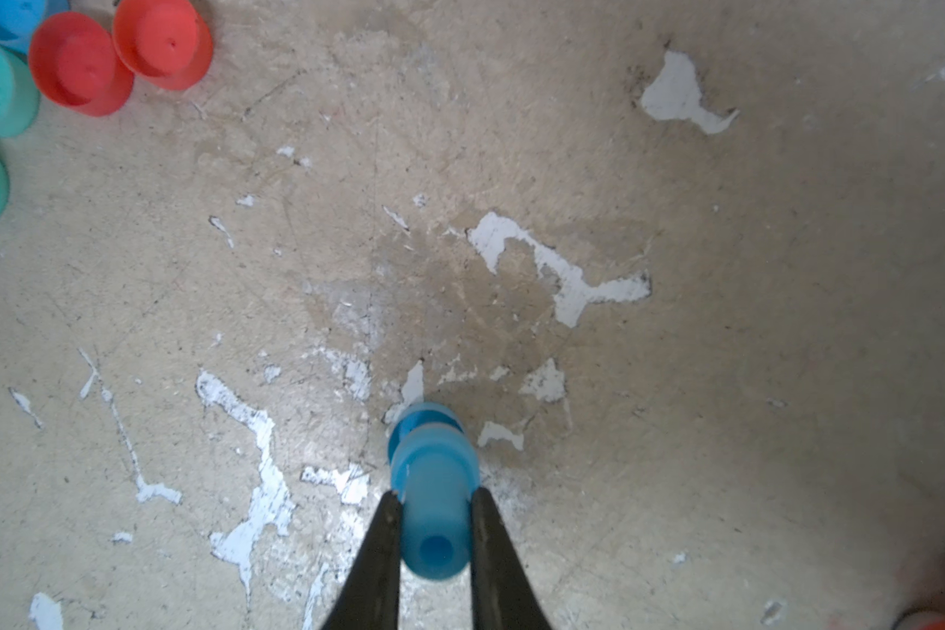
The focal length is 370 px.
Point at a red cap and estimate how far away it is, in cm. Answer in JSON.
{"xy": [162, 35], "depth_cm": 11.6}
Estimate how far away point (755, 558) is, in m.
0.128
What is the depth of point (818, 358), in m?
0.124
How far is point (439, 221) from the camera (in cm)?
12.2
